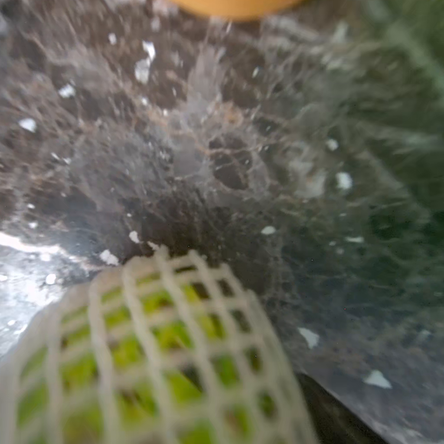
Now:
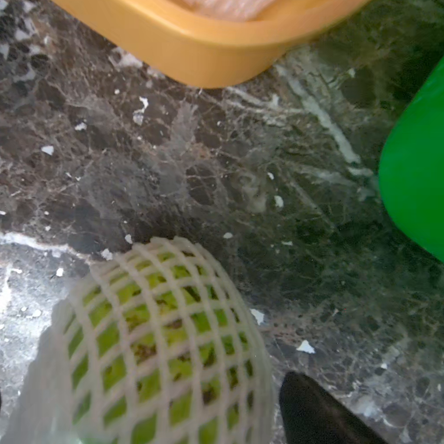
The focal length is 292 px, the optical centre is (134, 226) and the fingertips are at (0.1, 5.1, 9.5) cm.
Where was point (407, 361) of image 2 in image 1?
out of view
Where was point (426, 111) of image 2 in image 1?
out of view
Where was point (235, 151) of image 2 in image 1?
[279, 112]
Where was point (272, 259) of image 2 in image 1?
[332, 261]
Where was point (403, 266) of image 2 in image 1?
out of view
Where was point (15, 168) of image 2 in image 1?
out of view
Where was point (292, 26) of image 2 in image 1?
out of view
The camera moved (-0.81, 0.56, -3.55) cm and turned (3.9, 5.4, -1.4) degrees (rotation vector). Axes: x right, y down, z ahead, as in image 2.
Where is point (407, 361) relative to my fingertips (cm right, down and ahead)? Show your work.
Same point in image 1: out of view, so can't triangulate
Estimated depth ≈ 14.4 cm
Right of the camera ≈ 13.5 cm
Down from the camera ≈ 6.2 cm
From the fingertips = (right, down, depth) − fingertips = (13.5, 6.2, 14.4) − (0.1, 5.1, 9.5) = (13.4, 1.1, 4.9) cm
Is that point where the fingertips would close? no
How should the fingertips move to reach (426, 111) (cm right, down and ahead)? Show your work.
Same point in image 1: out of view, so can't triangulate
Estimated depth ≈ 10.8 cm
Right of the camera ≈ 10.8 cm
Down from the camera ≈ -4.0 cm
From the fingertips = (right, down, depth) − fingertips = (10.8, -4.0, 10.8) − (0.1, 5.1, 9.5) = (10.7, -9.1, 1.3) cm
Is that point where the fingertips would close? no
